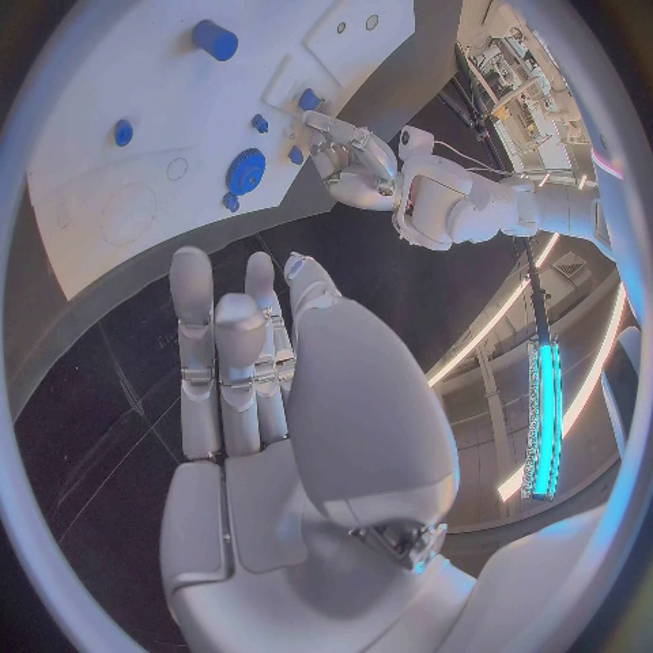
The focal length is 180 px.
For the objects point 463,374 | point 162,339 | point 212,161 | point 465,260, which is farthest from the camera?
point 463,374

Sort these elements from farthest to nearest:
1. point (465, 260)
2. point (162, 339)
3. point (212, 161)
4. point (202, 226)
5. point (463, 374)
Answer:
point (463, 374) → point (465, 260) → point (162, 339) → point (202, 226) → point (212, 161)

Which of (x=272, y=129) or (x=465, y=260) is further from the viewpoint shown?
(x=465, y=260)

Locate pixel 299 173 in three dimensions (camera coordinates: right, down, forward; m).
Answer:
(-0.042, -0.259, 0.335)

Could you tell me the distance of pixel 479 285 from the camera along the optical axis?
946 mm

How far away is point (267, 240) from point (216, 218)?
2.446ft

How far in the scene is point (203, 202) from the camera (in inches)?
7.76

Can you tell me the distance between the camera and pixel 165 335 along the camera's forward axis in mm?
568

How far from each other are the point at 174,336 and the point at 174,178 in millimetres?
647

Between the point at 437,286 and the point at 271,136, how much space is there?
3.603 ft

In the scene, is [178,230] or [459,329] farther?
[459,329]

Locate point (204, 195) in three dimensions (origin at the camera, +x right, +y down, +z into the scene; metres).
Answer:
(-0.152, -0.139, 0.190)

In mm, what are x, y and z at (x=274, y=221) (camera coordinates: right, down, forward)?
(-117, -216, 430)

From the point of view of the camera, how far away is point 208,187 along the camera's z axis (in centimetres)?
18.5

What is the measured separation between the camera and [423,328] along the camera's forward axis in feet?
3.443

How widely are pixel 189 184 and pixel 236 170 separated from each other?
6.1 cm

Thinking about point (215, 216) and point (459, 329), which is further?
point (459, 329)

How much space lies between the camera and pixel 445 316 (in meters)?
1.019

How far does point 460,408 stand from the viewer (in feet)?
7.427

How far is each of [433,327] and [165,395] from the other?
1.416 metres

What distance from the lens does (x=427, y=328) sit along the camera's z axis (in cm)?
104.8

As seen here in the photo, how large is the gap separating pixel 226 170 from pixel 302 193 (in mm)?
275

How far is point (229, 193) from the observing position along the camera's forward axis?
22.2 centimetres
